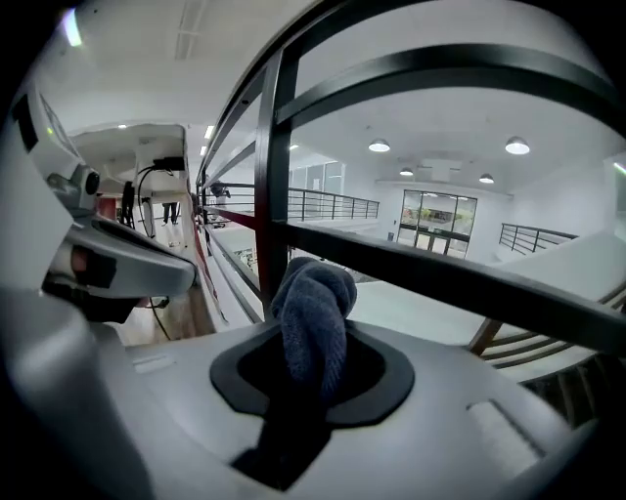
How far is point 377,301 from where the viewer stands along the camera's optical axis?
175.4cm

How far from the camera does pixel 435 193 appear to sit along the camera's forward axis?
5482 millimetres

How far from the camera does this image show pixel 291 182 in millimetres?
6973

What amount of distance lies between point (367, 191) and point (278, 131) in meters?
7.175

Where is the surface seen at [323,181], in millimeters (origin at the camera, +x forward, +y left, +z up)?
(5660, -255, 2659)

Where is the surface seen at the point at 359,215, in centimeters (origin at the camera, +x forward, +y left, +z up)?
(646.3, -191.7, 143.7)

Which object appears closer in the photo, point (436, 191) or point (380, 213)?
point (436, 191)

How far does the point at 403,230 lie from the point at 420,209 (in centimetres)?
133.9

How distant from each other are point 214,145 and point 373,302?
83.95 inches

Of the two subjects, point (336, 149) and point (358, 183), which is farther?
point (358, 183)

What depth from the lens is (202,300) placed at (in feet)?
2.738

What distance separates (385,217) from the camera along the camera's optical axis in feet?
23.605

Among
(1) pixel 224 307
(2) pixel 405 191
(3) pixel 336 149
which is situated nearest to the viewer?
(1) pixel 224 307

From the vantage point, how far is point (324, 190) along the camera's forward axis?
571.4 cm

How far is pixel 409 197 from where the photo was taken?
6.366m

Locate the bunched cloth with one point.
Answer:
[314, 313]

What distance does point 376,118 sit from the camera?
309.5 centimetres

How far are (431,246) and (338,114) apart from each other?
6.657m
